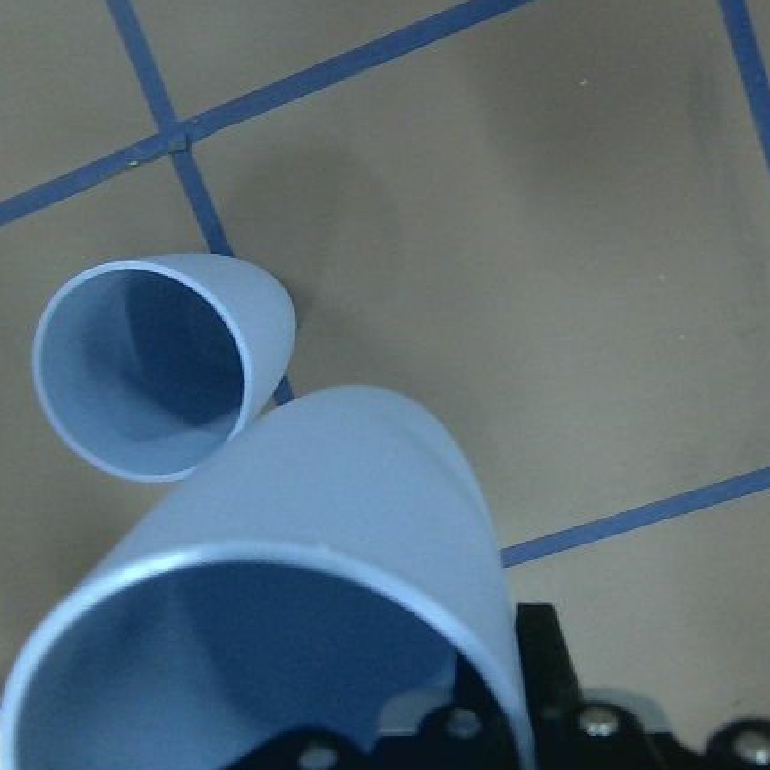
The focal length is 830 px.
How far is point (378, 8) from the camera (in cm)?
35.0
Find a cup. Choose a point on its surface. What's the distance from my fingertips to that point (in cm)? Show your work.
Where the fingertips would meet: at (505, 654), depth: about 16.0 cm
Cup: at (163, 353), depth: about 36.1 cm
Ahead = object depth - fingertip depth = 36.1 - 16.0 = 20.1 cm
Right of the fingertips: about -13.3 cm
Down from the fingertips: about -5.8 cm
Straight-line distance = sqrt(ahead^2 + right^2 + down^2) = sqrt(20.1^2 + (-13.3)^2 + (-5.8)^2) = 24.8 cm
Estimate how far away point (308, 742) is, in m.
0.106
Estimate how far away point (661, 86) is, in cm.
34.6
